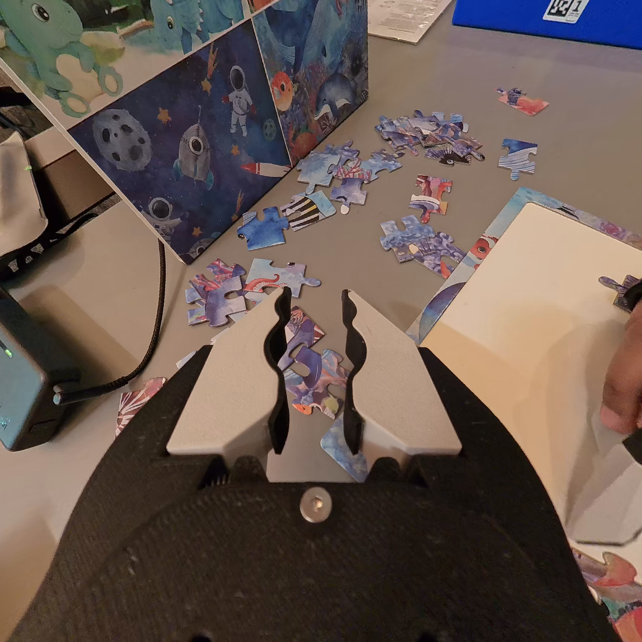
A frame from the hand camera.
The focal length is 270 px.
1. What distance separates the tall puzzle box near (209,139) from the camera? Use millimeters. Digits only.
204
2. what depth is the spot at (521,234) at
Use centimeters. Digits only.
23.8
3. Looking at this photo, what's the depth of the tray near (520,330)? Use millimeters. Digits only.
201
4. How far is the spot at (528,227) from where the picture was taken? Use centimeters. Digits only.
24.1
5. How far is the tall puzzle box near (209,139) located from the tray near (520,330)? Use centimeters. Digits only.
27.5
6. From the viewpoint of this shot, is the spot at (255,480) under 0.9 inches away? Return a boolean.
False
